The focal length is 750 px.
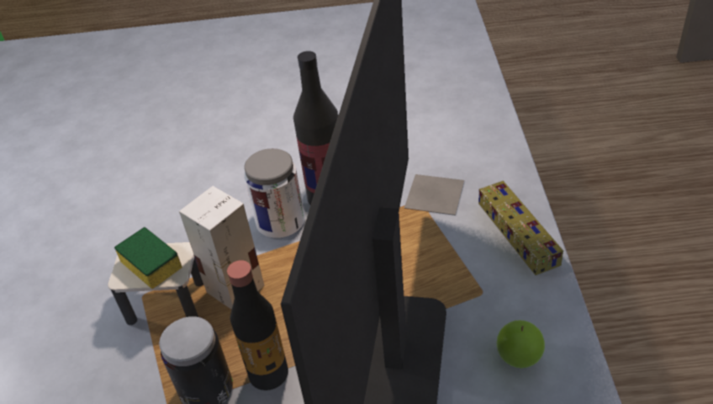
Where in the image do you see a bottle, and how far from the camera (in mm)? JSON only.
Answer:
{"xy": [256, 331], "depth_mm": 990}

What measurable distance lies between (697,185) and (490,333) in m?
1.825

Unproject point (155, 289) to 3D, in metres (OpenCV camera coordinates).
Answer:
(-0.304, 0.132, 1.131)

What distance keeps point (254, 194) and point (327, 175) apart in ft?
2.010

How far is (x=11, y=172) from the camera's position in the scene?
1508mm

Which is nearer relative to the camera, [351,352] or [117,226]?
[351,352]

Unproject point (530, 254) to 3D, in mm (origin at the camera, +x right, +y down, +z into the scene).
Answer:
(278, 84, 1189)

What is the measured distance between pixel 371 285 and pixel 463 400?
25.3 cm

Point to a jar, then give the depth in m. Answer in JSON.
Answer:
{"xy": [196, 362], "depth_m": 0.990}

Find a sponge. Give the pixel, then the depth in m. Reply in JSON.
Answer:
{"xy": [148, 257], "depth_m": 1.126}

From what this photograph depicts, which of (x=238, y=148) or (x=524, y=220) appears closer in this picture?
(x=524, y=220)

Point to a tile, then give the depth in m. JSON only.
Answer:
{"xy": [435, 194], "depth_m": 1.352}

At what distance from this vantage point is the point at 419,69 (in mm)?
1654

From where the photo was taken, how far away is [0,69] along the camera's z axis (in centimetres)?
180.3

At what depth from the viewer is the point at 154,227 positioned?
1.355 m

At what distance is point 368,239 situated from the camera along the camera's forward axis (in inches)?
34.71

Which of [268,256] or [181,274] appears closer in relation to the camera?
[181,274]

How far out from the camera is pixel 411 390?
3.453 feet

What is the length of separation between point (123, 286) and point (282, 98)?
629mm

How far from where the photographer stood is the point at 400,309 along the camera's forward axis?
40.05 inches

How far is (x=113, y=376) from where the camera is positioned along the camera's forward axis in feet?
3.691
